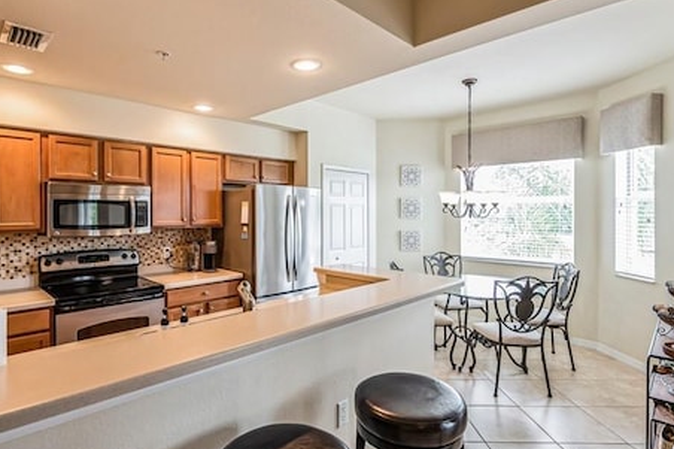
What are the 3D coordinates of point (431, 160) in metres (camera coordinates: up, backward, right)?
(0.90, -5.55, 1.29)

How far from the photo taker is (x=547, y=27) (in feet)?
9.27

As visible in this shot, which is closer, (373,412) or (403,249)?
(373,412)

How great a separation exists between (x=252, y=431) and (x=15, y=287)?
2736 mm

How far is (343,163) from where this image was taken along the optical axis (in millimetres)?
4814

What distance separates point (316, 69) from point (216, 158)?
5.96 ft

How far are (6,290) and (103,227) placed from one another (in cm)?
80

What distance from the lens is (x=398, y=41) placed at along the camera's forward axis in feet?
6.61

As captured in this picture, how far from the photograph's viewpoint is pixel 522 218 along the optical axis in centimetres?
502

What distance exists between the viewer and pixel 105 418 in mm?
996

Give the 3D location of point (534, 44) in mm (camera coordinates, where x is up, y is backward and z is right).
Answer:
(1388, -3093, 1500)

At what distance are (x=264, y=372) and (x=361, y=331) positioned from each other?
58cm

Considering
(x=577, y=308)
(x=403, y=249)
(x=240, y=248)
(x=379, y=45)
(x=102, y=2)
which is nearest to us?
(x=102, y=2)

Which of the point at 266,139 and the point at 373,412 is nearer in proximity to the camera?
the point at 373,412

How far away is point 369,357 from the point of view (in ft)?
6.31

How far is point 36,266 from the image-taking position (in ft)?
9.66

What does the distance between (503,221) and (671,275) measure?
1803 mm

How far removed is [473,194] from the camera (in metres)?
4.17

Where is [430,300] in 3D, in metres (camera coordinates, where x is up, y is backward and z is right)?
(-0.45, -2.40, 0.55)

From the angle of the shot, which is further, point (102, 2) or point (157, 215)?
point (157, 215)

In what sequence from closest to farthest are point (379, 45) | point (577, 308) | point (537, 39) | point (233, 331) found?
point (233, 331) → point (379, 45) → point (537, 39) → point (577, 308)

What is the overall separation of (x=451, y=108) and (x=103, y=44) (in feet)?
13.0

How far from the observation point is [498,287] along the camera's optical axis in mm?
3853
